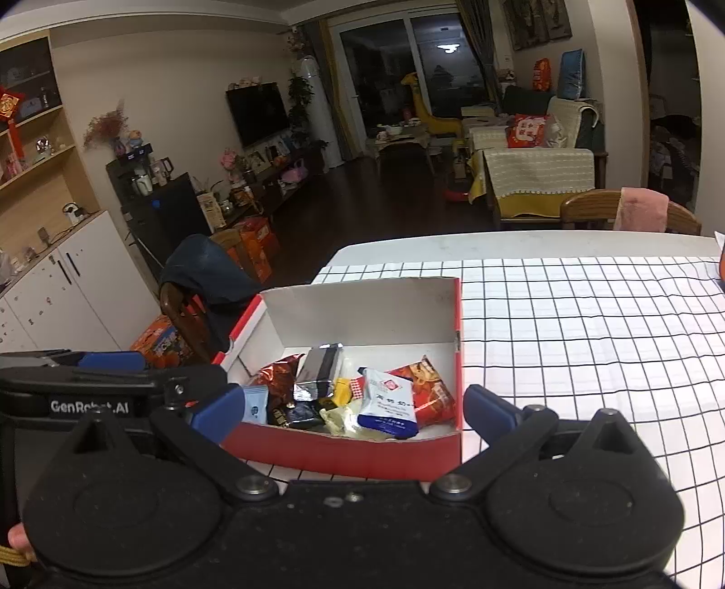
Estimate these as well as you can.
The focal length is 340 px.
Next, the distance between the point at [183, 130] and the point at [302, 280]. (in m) My estimate is 1.766 m.
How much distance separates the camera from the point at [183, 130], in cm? Its depth is about 233.0 cm.
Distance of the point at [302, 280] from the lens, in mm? Close to 2181 mm.
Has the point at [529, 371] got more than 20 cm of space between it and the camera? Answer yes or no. yes
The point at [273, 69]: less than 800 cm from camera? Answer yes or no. yes
